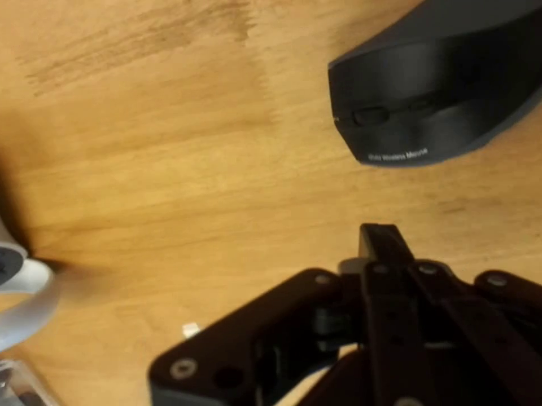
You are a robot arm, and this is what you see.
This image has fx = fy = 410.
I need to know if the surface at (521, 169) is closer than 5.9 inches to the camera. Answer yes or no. No.
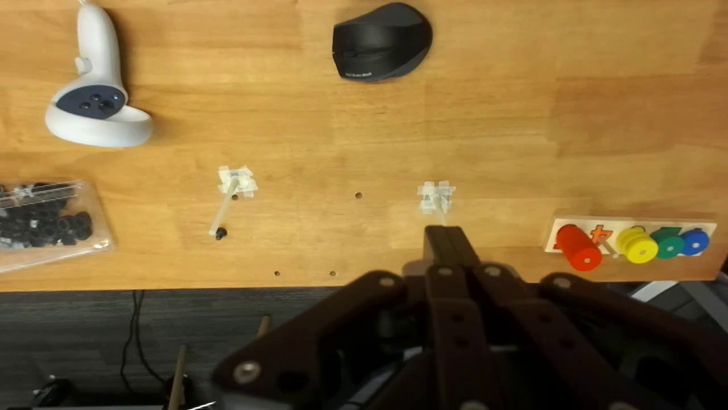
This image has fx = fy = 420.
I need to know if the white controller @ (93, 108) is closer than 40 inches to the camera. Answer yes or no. Yes.
